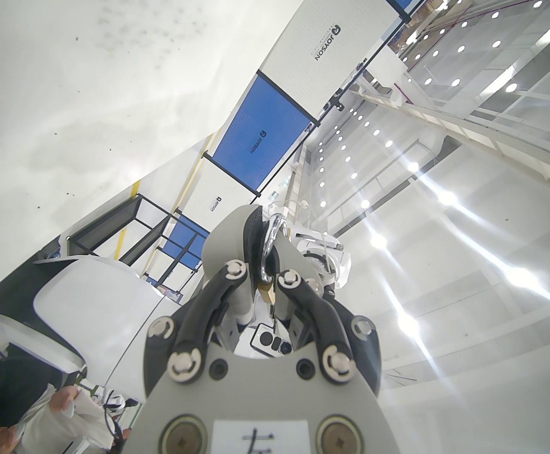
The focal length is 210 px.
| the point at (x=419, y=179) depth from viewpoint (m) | 6.41 |
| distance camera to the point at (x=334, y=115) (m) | 9.31 |
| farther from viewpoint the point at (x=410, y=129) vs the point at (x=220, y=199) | point at (x=410, y=129) |
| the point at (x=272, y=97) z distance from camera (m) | 2.98 |
